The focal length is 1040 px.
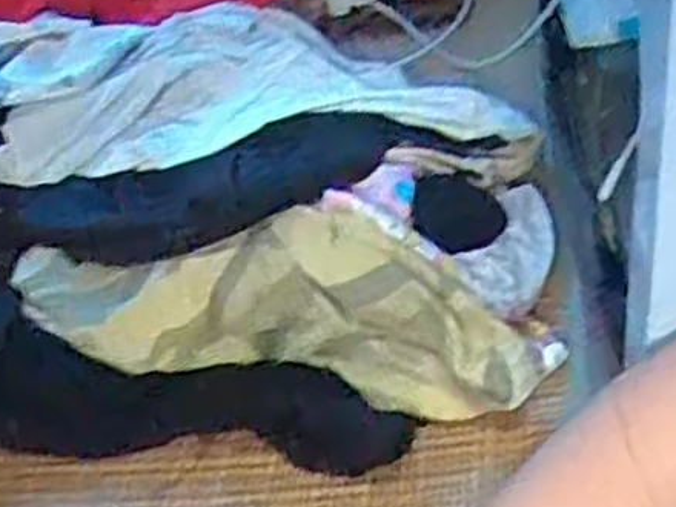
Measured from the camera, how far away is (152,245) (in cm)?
66.5

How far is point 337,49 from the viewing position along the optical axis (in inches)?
30.19

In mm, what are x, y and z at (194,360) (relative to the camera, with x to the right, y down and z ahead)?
(-81, 60, 590)

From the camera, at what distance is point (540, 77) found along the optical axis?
0.790 m

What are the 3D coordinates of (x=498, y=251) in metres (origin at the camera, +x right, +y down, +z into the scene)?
(0.092, -0.001, 0.600)

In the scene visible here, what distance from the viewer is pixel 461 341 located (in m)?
0.549

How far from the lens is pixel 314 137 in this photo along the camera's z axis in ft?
2.200

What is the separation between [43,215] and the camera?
0.667 m

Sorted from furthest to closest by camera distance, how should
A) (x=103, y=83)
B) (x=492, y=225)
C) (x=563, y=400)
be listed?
(x=103, y=83) > (x=492, y=225) > (x=563, y=400)

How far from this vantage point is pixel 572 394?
1.831 ft

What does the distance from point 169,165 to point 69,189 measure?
0.236 ft

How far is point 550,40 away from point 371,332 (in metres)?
0.344

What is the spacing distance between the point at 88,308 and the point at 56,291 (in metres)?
0.030

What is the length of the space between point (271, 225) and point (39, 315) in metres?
0.159

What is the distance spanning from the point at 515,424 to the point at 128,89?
1.151 feet

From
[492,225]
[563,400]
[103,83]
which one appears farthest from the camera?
[103,83]

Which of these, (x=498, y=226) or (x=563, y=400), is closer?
(x=563, y=400)

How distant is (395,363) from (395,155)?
0.131 m

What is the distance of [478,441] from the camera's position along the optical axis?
0.544 meters

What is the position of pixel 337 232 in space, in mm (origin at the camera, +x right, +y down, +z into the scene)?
(0, -11, 574)

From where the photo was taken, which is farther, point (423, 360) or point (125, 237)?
point (125, 237)

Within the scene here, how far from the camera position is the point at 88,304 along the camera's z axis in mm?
604

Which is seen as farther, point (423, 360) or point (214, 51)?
point (214, 51)
